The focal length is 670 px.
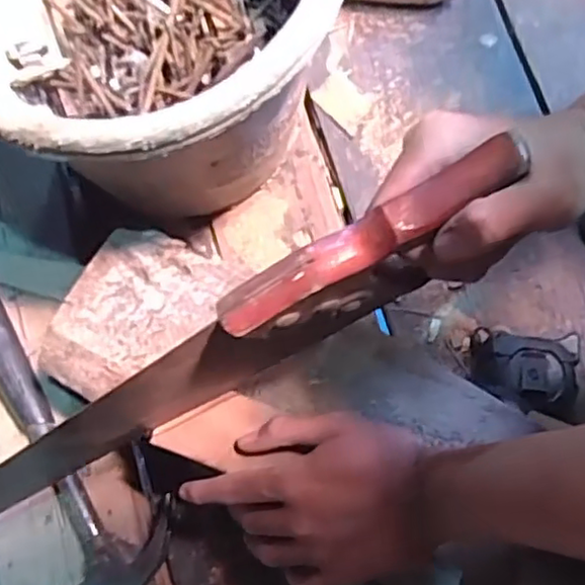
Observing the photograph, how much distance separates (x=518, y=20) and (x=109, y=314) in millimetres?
446

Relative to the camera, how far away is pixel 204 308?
0.468 meters

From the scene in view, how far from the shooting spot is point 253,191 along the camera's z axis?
579 mm

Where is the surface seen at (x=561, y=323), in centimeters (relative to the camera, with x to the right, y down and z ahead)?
(21.9, 2.8, 53.2)

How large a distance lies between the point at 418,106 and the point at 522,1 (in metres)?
0.140

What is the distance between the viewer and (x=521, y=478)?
270 millimetres

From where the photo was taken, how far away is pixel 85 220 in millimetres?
574

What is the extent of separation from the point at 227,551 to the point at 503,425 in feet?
0.750

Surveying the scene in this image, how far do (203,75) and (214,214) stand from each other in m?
0.110

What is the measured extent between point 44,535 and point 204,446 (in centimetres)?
18.6

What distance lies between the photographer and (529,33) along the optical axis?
627 mm

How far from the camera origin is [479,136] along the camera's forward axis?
0.968ft

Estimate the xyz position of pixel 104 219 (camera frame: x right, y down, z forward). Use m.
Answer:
(-0.152, -0.055, 0.572)

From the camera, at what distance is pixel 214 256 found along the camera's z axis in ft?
1.894

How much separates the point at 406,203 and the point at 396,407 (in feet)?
0.607

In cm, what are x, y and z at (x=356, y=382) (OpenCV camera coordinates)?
(4.5, 6.3, 44.5)

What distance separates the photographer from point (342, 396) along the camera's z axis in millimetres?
442

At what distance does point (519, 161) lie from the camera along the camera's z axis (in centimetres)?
28.2
